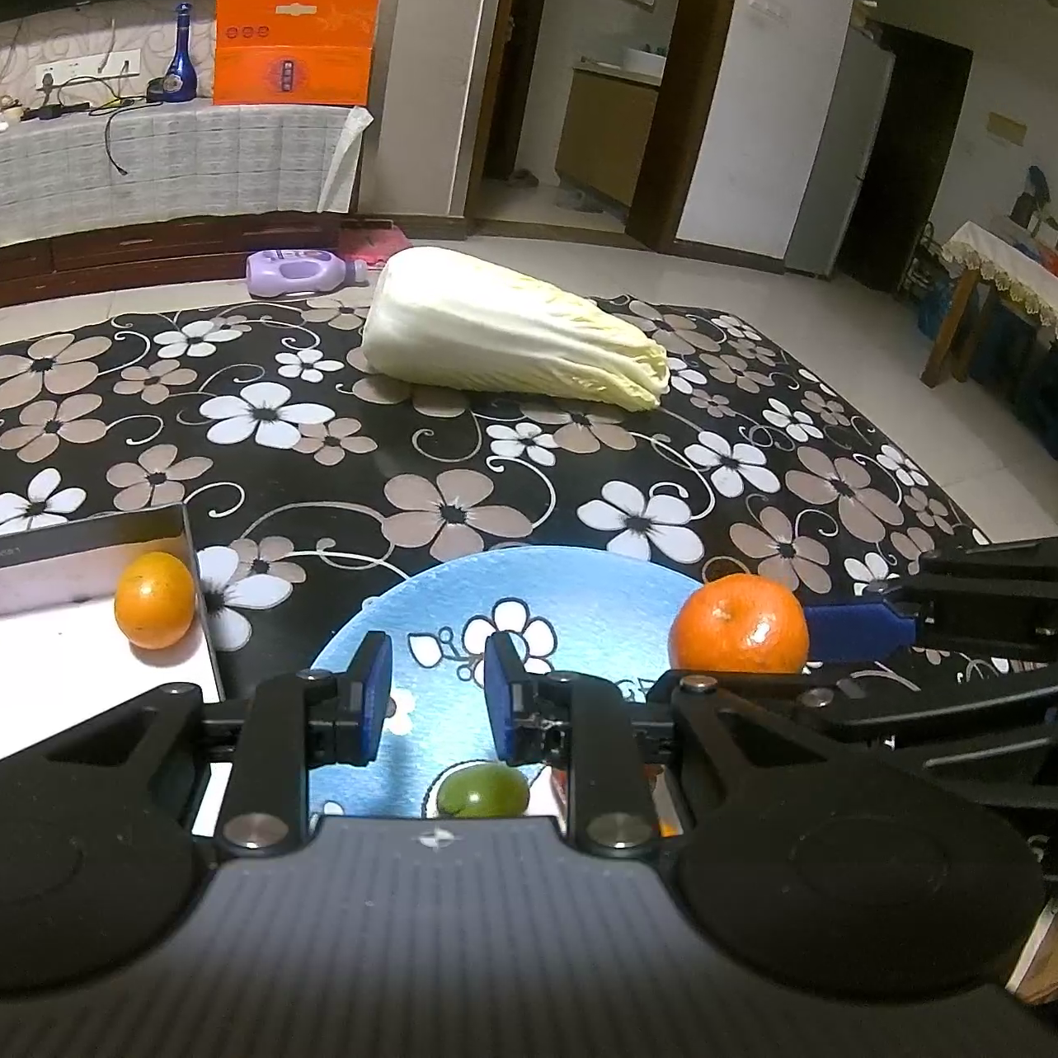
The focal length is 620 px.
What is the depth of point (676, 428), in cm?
40.5
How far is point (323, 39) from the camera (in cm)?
121.6
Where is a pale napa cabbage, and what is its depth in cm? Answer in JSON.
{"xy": [451, 318], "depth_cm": 34.6}
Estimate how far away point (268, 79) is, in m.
1.273
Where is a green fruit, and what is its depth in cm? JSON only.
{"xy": [479, 792], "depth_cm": 17.1}
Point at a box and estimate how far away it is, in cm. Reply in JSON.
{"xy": [58, 661], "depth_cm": 20.6}
